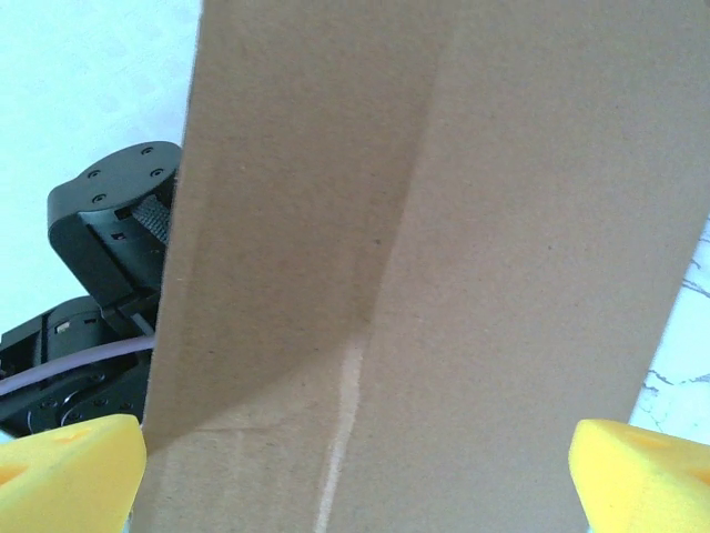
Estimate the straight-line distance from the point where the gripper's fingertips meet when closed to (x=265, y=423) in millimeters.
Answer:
26

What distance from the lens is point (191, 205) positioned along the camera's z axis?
0.08 meters

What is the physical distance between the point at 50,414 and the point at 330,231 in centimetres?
19.9

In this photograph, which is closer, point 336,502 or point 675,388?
point 336,502

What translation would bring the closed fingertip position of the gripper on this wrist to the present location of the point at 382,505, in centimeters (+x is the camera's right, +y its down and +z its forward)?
(0.8, 3.6, 3.9)

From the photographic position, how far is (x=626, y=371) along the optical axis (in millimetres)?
187

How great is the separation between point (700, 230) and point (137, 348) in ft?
0.88

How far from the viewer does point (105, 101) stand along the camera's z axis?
544mm

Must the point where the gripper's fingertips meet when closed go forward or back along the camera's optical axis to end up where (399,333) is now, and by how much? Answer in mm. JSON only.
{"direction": "forward", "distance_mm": 22}

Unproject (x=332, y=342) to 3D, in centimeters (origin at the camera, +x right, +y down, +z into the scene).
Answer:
(-0.5, 1.8, 10.6)

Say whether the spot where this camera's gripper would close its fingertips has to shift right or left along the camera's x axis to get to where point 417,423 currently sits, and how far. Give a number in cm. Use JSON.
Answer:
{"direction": "right", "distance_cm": 1.8}

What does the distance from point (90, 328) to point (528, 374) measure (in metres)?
0.22

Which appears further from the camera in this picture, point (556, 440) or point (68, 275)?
point (68, 275)

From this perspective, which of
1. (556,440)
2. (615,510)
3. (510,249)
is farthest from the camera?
(556,440)

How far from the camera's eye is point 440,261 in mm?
114

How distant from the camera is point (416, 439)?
13.0 centimetres

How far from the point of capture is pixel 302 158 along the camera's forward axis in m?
0.09

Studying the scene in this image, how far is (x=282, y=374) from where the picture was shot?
10.3cm

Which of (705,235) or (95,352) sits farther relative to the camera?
(95,352)

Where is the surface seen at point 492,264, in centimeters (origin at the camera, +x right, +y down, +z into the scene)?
(3.9, -0.2, 12.4)

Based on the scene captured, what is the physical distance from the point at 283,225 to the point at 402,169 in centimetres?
3.1

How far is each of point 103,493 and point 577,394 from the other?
6.37 inches

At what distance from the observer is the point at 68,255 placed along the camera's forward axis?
19.1 centimetres

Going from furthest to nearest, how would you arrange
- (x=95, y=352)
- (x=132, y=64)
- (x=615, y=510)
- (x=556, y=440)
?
(x=132, y=64) > (x=95, y=352) > (x=556, y=440) > (x=615, y=510)

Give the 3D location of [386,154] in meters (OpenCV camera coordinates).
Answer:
(0.007, -0.026, 0.098)

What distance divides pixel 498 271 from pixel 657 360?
12.6 centimetres

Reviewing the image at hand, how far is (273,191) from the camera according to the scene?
89 mm
